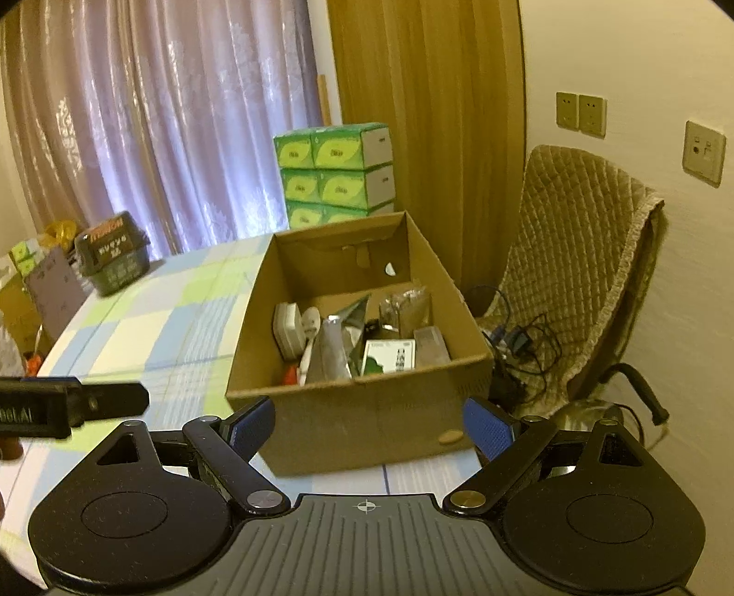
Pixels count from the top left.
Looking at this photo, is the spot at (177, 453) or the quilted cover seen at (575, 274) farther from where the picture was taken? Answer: the quilted cover seen at (575, 274)
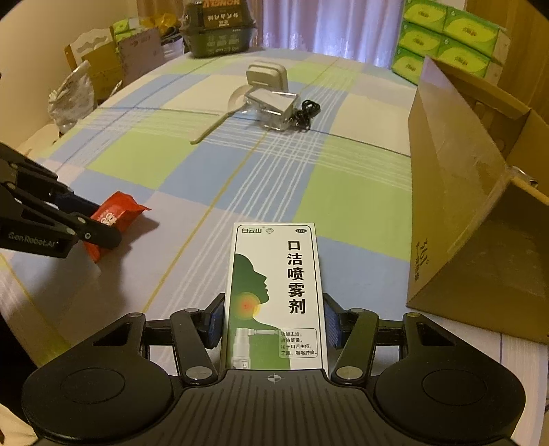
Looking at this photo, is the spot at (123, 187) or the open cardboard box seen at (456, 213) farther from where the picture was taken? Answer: the spot at (123, 187)
